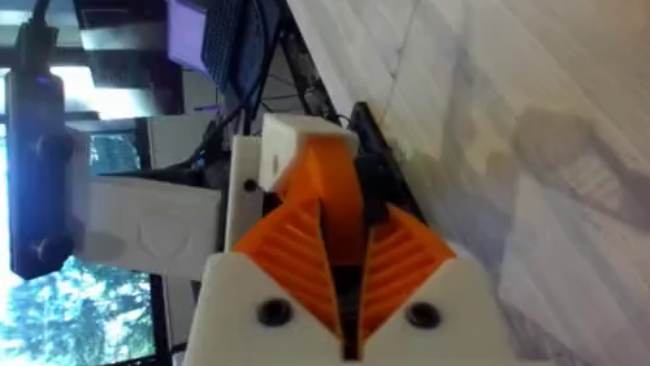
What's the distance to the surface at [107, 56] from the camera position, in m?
That's 1.949 meters.
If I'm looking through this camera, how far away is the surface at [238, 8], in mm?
About 1044 millimeters from the camera.
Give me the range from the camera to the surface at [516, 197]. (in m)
Depth: 0.322 meters.
